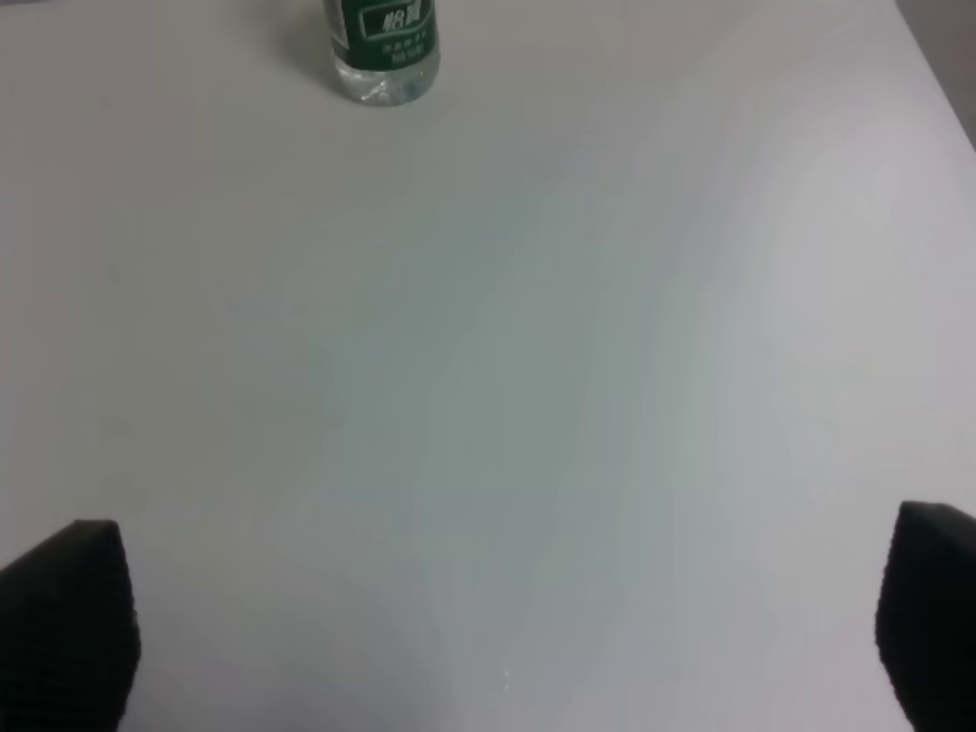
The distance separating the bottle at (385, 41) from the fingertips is 15 in.
